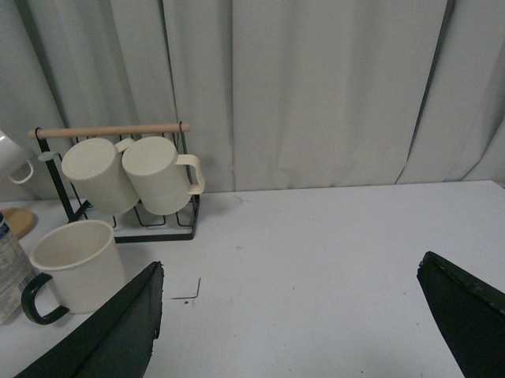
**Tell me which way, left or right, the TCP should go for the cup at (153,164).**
left

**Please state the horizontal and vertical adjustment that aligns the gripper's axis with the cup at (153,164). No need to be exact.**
6 inches left / 4 inches down

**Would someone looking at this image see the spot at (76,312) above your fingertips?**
no

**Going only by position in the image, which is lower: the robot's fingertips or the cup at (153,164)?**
the robot's fingertips

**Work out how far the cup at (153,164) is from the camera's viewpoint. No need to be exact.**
17 inches

